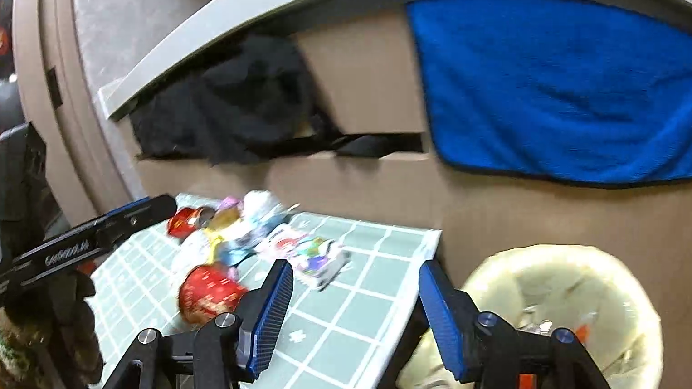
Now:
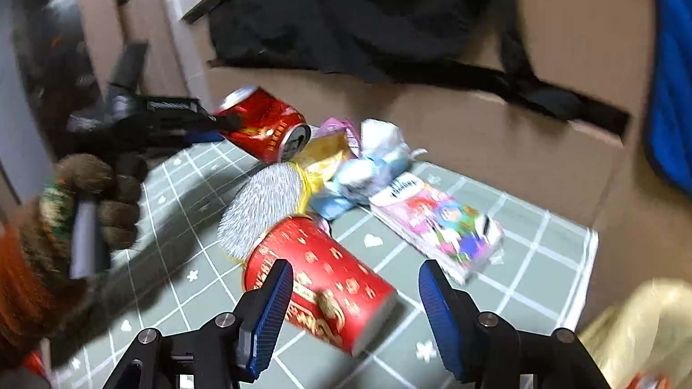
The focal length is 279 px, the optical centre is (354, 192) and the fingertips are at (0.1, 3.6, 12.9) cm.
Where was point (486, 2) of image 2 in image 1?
[298, 92]
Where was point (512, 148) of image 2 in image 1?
[350, 187]
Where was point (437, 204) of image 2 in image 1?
[296, 240]
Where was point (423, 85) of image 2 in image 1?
[281, 157]
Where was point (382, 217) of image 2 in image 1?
[265, 258]
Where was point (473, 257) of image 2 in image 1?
[316, 271]
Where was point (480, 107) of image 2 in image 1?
[319, 164]
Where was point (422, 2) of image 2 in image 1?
[262, 101]
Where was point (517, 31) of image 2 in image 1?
[319, 106]
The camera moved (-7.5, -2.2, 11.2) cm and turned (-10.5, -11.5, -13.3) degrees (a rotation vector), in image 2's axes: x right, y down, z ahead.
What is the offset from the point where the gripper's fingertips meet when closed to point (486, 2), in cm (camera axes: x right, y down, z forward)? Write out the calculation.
Same point in image 1: (298, 92)
Lens distortion: too large to triangulate
Depth ≈ 16.3 cm
Right of the camera ≈ 10.4 cm
Down from the camera ≈ -14.9 cm
From the fingertips = (right, down, depth) - fingertips = (10.4, -14.9, 16.3) - (0.1, 3.6, 12.9) = (10.3, -18.5, 3.4) cm
Would the fingertips close on that exact spot? no
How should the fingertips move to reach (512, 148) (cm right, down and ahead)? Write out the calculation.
Same point in image 1: (350, 187)
Lens distortion: too large to triangulate
Depth ≈ 22.8 cm
Right of the camera ≈ 14.8 cm
Down from the camera ≈ -4.0 cm
From the fingertips = (right, down, depth) - fingertips = (14.8, -4.0, 22.8) - (0.1, 3.6, 12.9) = (14.7, -7.6, 9.9) cm
Would the fingertips close on that exact spot? no
